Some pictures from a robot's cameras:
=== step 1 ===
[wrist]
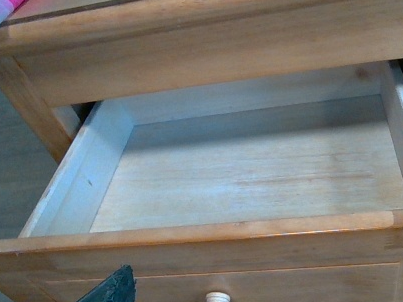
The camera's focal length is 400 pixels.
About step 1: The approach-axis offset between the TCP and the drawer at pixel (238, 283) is 6 inches.
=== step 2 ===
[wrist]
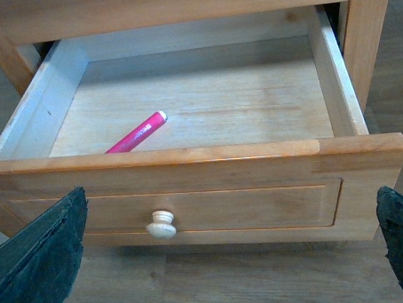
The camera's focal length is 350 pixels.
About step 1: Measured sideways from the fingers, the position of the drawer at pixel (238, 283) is 1 inch left.
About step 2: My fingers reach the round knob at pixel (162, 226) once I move 1 inch left, 6 inches down and 5 inches forward.
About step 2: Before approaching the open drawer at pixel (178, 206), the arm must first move 1 inch left and 6 inches down.
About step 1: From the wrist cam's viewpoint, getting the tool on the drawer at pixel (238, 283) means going down.
